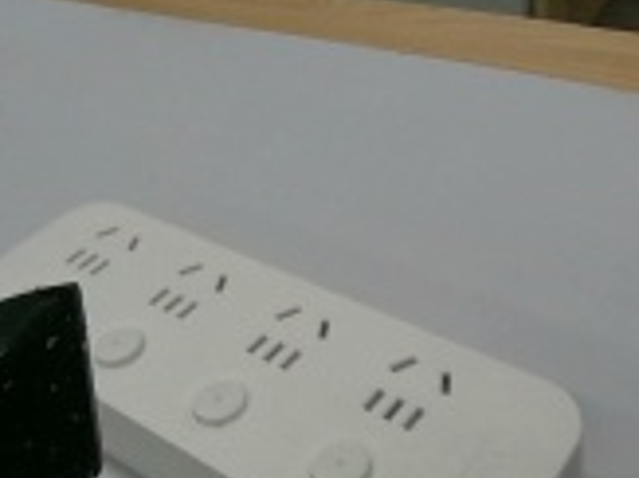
Range to the spot at (284, 401) (centimeters)? A rough figure will do. Reply in plain English.

From where the picture was taken, the spot at (284, 401) is about 23 centimetres away.

Need to know the nearer one: pixel (276, 229) or pixel (354, 307). Reply in plain English.

Between pixel (354, 307) and pixel (276, 229), the nearer to the camera turns out to be pixel (354, 307).

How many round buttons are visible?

There are three round buttons visible.

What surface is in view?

A plain, pale grey surface.

Depth of pixel (76, 45) minus depth of pixel (429, 295) (centimeters)? A rough figure will do. Reply in plain English.

The camera's distance to pixel (76, 45) is greater than its distance to pixel (429, 295) by 23 centimetres.

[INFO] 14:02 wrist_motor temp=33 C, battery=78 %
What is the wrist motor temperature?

The wrist motor temperature is 33 C.

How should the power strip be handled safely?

Grip the casing, avoid the slots.

Could you work out the distance between the spot at (284, 401) and pixel (354, 307) (centimeters)? A rough figure will do. Reply in plain English.

A string stretched from the spot at (284, 401) to pixel (354, 307) would measure 4 centimetres.

